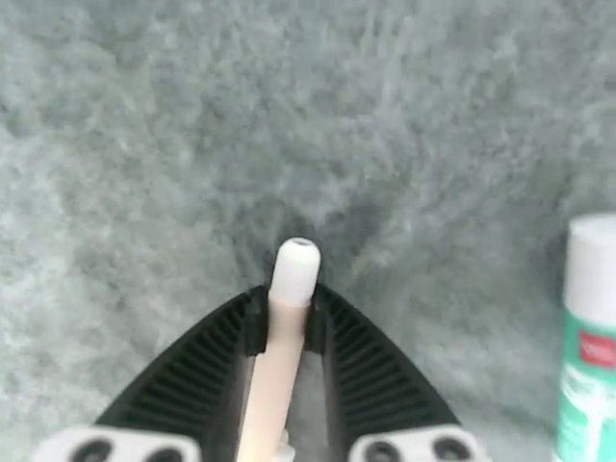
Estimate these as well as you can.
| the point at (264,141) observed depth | 11.2 cm |
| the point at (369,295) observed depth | 12.4 cm |
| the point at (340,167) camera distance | 11.3 cm |
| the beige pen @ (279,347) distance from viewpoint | 12.3 cm |
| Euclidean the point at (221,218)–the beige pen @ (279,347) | 4.0 cm |
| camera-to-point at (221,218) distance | 12.0 cm |
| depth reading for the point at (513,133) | 10.6 cm |
